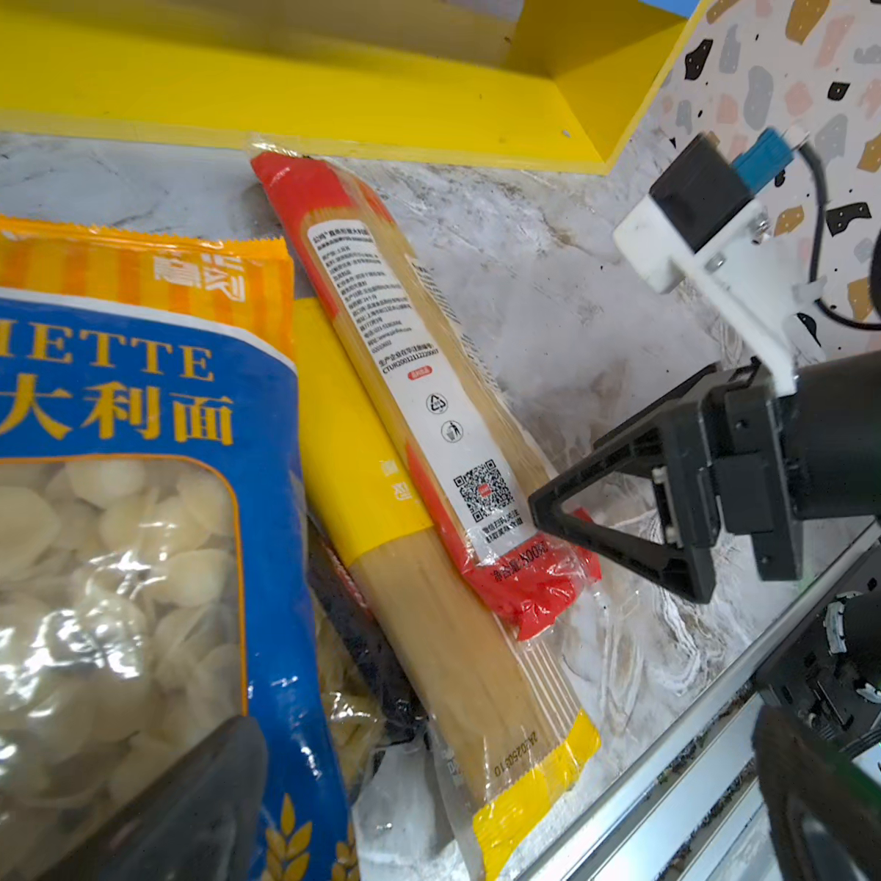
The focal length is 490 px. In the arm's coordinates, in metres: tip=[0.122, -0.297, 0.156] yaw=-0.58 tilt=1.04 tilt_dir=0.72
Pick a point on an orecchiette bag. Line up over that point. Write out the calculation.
Orecchiette bag: at (62, 600)
Where the gripper would land: (377, 761)
Gap right in the image ≈ -0.090 m
Gap up in the image ≈ 0.030 m
Image right, in the arm's axes = (cos(yaw), sin(yaw)) = (cos(-0.58), sin(-0.58)) = (0.836, -0.548)
Image up, in the arm's axes = (-sin(yaw), cos(yaw)) = (0.548, 0.836)
Move = gap right × image right + gap up × image up = -0.090 × (0.836, -0.548) + 0.030 × (0.548, 0.836) = (-0.059, 0.074) m
Target = tip + move = (0.122, -0.297) + (-0.059, 0.074) = (0.063, -0.223) m
Distance to move = √((-0.059)² + 0.074²) = 0.095 m
Lined up before the move (within 0.02 m)? 0.095 ≥ 0.02, so no
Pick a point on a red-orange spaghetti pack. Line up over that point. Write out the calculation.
Red-orange spaghetti pack: at (479, 466)
Where the gripper would land: (377, 761)
Gap right in the image ≈ 0.031 m
Gap up in the image ≈ 0.117 m
Image right, in the arm's axes = (cos(yaw), sin(yaw)) = (cos(-0.58), sin(-0.58)) = (0.836, -0.548)
Image up, in the arm's axes = (-sin(yaw), cos(yaw)) = (0.548, 0.836)
Move = gap right × image right + gap up × image up = 0.031 × (0.836, -0.548) + 0.117 × (0.548, 0.836) = (0.090, 0.081) m
Target = tip + move = (0.122, -0.297) + (0.090, 0.081) = (0.212, -0.216) m
Distance to move = √(0.090² + 0.081²) = 0.121 m
Lined up before the move (within 0.02 m)? 0.121 ≥ 0.02, so no
